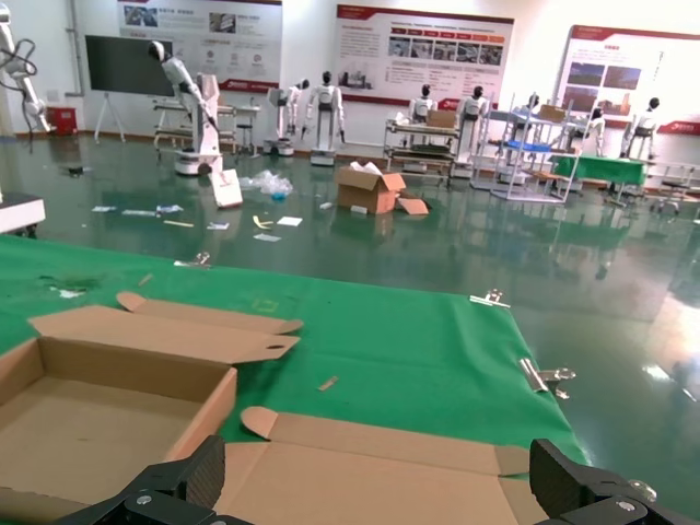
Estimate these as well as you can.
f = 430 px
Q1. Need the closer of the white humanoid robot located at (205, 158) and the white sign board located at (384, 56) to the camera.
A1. The white humanoid robot

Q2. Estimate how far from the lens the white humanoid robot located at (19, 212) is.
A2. 277.4 centimetres

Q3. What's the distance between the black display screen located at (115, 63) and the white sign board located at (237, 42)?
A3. 185.7 centimetres

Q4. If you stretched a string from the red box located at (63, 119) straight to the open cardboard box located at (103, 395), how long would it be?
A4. 776.8 centimetres

